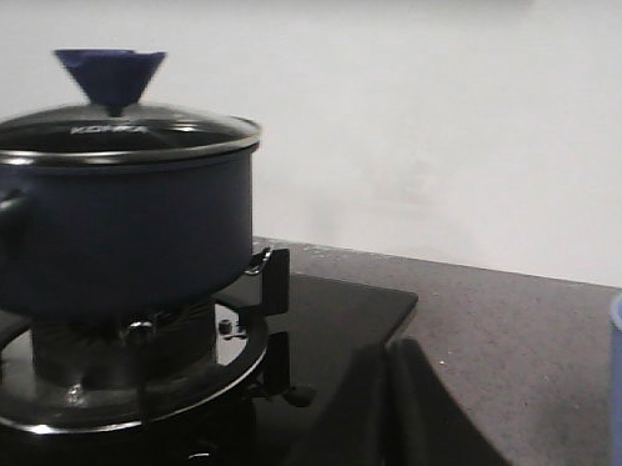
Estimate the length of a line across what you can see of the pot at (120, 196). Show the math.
Physical size ≈ 14.4 cm
Edge pixels: (124, 51), (124, 316)
Size in pixels = 316 - 51 = 265 px
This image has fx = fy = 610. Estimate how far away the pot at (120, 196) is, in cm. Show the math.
Distance from the camera = focal length * physical size / size in pixels = 610 * 14.4 / 265 = 33.1 cm
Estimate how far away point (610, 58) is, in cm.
50.8
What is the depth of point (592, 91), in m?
0.519
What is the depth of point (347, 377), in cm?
9.1
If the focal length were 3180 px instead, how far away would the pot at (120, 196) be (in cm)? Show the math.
Distance from the camera = focal length * physical size / size in pixels = 3180 * 14.4 / 265 = 172.8 cm
